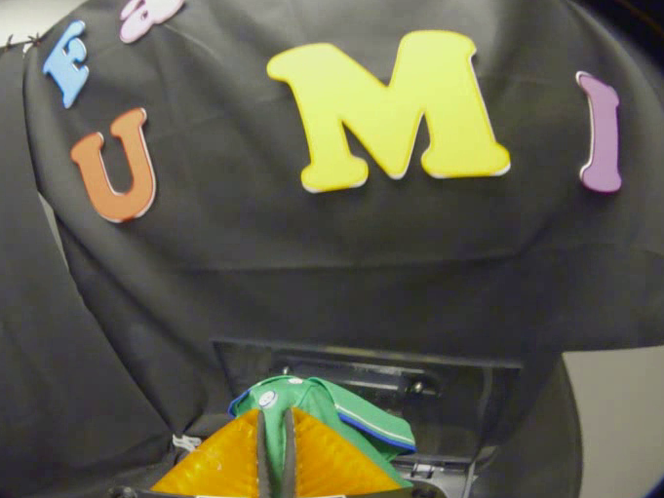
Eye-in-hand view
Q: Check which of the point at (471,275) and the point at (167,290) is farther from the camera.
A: Looks like the point at (167,290).
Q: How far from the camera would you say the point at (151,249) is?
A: About 68.8 cm from the camera.
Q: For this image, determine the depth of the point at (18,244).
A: About 52.7 cm.
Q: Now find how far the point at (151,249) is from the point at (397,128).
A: 63.4 cm
